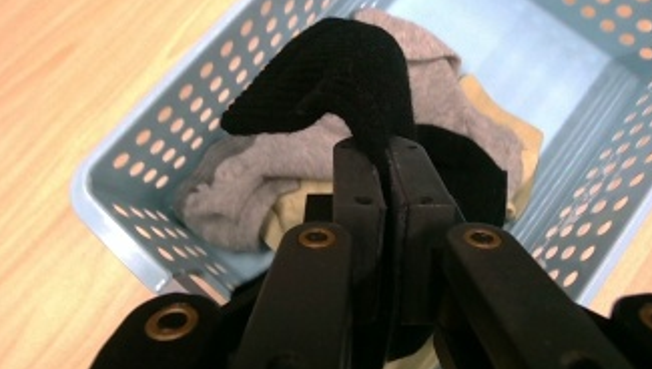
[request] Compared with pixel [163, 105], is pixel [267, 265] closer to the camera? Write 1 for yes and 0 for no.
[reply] 0
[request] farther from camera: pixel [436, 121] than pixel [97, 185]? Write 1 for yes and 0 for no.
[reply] 1
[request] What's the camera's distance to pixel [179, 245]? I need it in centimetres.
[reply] Around 23.1 cm.
